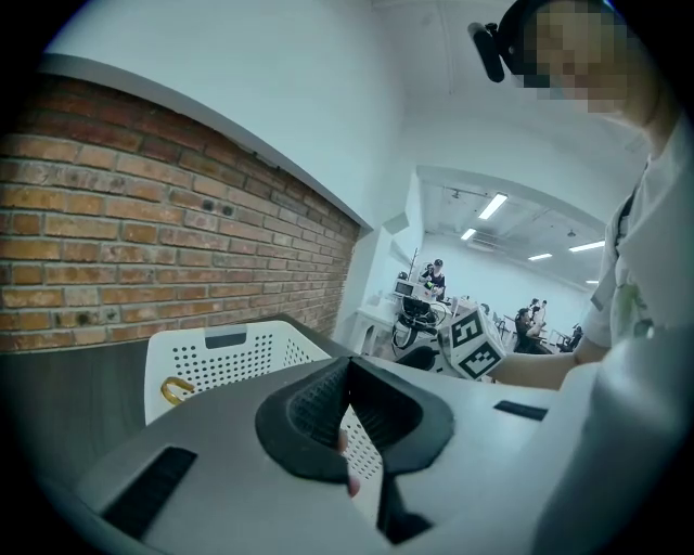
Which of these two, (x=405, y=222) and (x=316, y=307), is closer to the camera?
(x=316, y=307)

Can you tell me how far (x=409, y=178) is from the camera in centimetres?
127.5

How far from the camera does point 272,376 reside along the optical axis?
0.076 metres

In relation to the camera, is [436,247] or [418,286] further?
[436,247]

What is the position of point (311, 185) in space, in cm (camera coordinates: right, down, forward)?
(-17.3, -43.0, 70.6)

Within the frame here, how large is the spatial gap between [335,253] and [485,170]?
1.510 m

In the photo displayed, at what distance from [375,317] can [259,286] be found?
2.926 feet

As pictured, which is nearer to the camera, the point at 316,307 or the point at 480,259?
the point at 316,307

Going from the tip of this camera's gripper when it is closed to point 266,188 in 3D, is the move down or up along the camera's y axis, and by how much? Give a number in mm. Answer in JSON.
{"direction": "up", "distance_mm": 417}

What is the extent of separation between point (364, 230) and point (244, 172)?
42.73 inches

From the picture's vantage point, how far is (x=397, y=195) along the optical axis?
1.305 meters

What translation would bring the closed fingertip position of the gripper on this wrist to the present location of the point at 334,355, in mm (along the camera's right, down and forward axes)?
(-64, 263, 512)

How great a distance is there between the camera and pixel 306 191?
77.6 cm

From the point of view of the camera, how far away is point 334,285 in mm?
1317

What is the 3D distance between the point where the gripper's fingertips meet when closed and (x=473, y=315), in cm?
21.6

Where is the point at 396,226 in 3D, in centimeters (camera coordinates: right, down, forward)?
(46.0, -48.7, 149.8)

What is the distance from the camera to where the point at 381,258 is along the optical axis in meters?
1.559

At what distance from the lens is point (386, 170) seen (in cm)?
126.7

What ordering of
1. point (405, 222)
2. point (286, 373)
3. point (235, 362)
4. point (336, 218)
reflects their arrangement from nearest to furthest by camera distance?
point (286, 373) → point (235, 362) → point (336, 218) → point (405, 222)

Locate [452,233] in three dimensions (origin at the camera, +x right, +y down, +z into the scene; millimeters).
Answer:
(3696, -1532, 5139)

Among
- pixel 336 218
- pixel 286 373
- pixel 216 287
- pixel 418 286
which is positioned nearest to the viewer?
pixel 286 373

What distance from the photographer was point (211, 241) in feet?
1.513

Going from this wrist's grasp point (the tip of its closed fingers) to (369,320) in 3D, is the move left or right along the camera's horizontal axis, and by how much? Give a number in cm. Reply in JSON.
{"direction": "right", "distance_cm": 16.2}

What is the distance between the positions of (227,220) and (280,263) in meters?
0.326

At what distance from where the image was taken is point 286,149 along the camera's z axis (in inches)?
18.12

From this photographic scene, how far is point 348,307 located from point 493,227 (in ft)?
16.491

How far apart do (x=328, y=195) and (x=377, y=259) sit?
2.765ft
